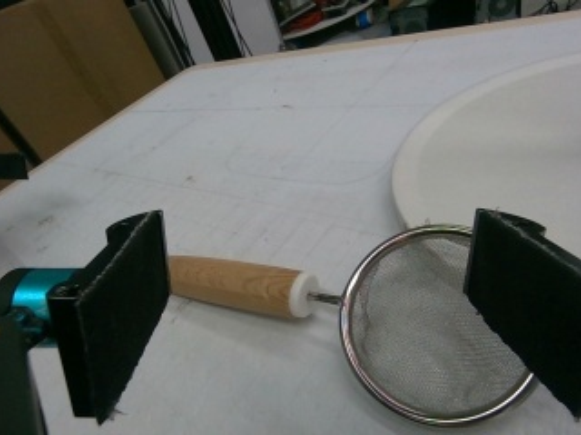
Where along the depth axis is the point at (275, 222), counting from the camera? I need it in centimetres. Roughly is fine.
24 cm

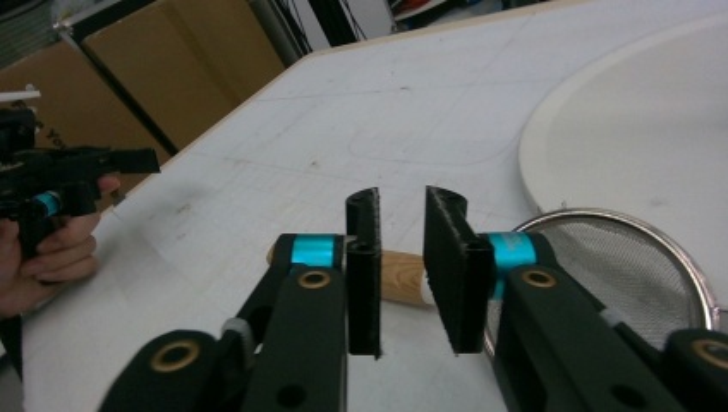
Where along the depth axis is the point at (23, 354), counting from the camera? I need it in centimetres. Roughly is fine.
30 cm

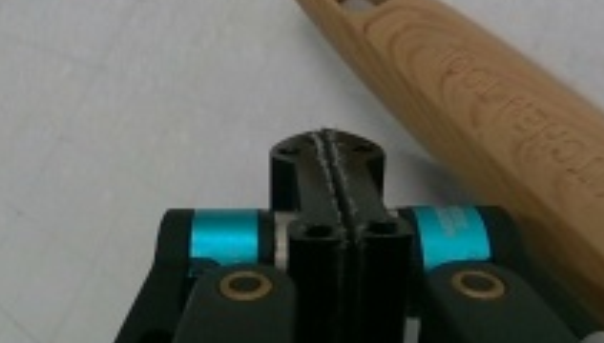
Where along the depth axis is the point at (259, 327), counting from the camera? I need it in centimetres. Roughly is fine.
6 cm

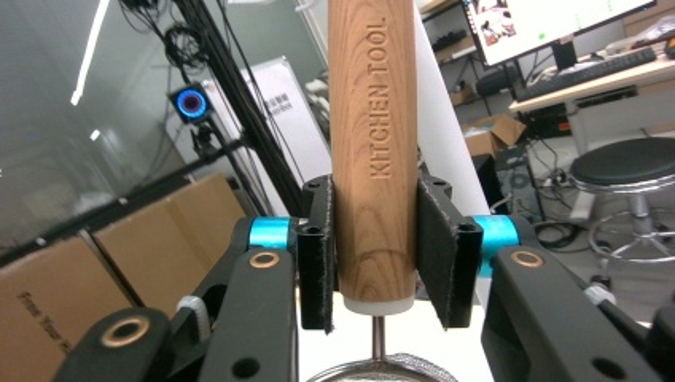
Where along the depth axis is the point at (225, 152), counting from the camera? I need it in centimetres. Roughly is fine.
144 cm

